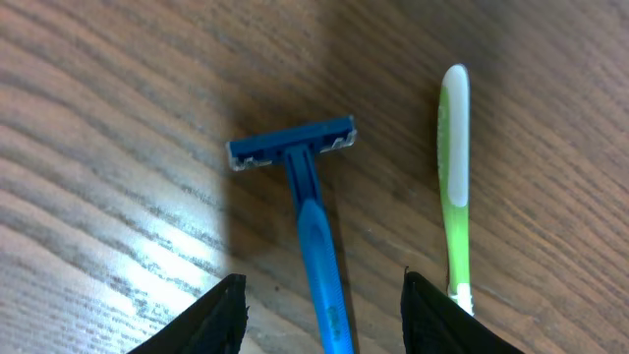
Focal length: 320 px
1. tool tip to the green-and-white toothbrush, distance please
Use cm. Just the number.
6.5
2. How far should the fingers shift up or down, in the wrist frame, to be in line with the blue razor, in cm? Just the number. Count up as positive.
1.5
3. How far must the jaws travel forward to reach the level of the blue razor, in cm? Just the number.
1.5
